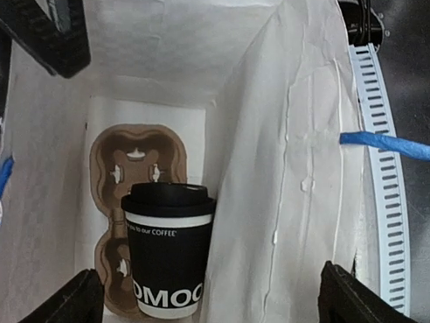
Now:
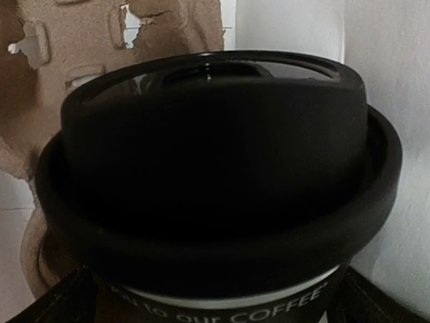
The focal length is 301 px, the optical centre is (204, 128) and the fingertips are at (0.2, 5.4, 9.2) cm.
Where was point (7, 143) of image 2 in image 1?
[105, 204]
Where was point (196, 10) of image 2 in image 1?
[176, 170]
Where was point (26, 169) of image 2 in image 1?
[109, 213]
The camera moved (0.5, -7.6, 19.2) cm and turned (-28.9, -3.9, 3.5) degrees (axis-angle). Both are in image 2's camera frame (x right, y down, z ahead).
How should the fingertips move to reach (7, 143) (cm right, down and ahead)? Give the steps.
In image 1: (105, 204)
Lens distortion: too large to triangulate
Depth by eye ≈ 9.5 cm
Right of the camera ≈ -7.3 cm
Down from the camera ≈ 0.6 cm
From the fingertips = (right, down, depth) - fingertips = (-7.3, 0.6, 9.5) - (0.2, 5.4, 9.2) = (-7.5, -4.8, 0.3) cm
Is that point where the fingertips would close? no
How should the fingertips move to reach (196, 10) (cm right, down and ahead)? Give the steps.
In image 1: (176, 170)
Lens distortion: small
With the camera's turn undone = (176, 170) rotated by (28.9, 3.9, -3.5) degrees = (194, 14)
Disparity in y = 14 - 10 = 4 px, too small to triangulate
Depth by eye ≈ 10.7 cm
Right of the camera ≈ -0.3 cm
Down from the camera ≈ -4.4 cm
From the fingertips = (right, down, depth) - fingertips = (-0.3, -4.4, 10.7) - (0.2, 5.4, 9.2) = (-0.5, -9.8, 1.5) cm
Is that point where the fingertips would close? no
